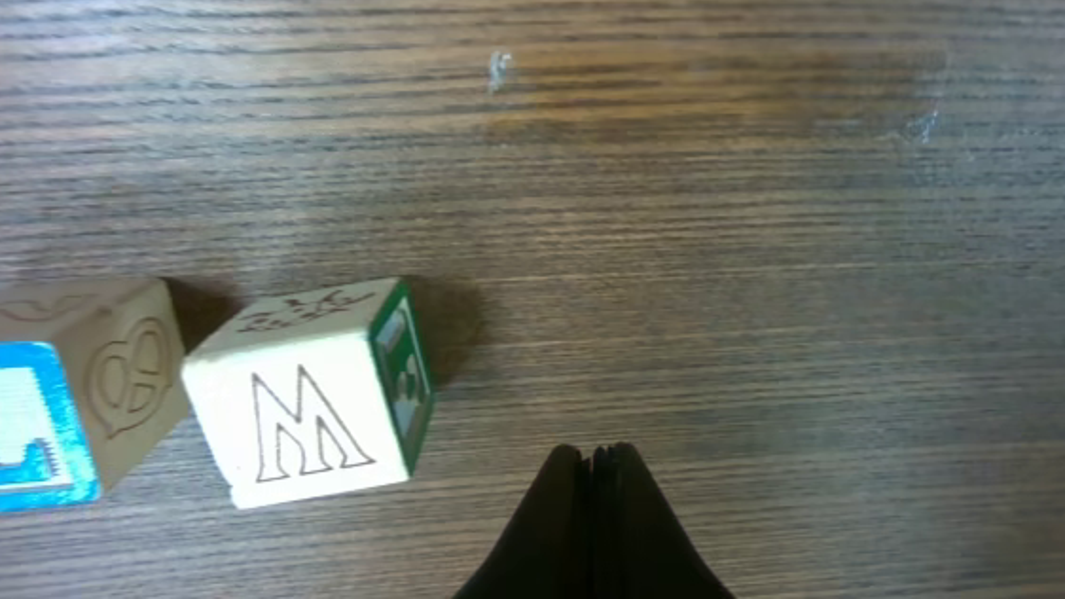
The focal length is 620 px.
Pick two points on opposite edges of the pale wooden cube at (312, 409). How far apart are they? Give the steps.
Physical span ≈ 3.7 cm
Edge pixels: (292, 296), (327, 494)
Apparent span = √((327 − 292)² + (494 − 296)²) = 201 px
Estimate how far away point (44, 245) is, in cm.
11.8
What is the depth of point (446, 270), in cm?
12.6
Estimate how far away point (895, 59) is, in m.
0.121
